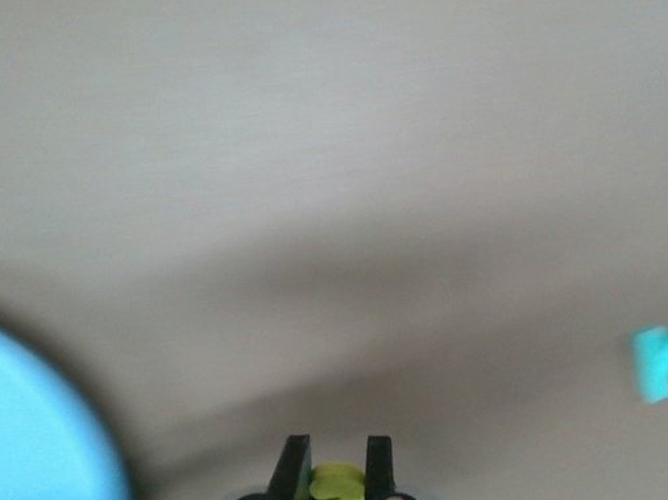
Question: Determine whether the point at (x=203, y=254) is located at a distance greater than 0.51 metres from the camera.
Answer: Nope

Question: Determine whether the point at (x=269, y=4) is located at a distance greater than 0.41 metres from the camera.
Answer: Nope

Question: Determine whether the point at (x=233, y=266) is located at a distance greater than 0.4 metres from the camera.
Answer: Nope

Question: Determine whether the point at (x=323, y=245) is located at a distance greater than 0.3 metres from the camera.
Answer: Nope

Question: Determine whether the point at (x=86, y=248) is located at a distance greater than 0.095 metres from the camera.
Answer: Yep

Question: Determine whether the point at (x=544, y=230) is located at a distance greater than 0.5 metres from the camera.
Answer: Nope

